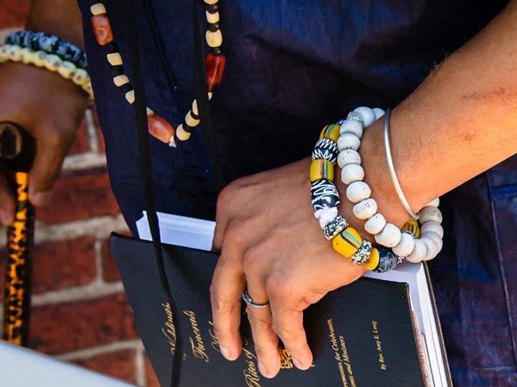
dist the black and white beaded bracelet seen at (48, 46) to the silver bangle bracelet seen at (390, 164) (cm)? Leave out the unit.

34.3

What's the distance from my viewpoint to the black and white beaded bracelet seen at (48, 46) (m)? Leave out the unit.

0.633

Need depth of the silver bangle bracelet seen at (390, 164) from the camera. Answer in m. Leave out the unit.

0.422

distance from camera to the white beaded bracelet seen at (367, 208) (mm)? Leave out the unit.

420

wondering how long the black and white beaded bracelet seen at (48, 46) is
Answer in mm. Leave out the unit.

66

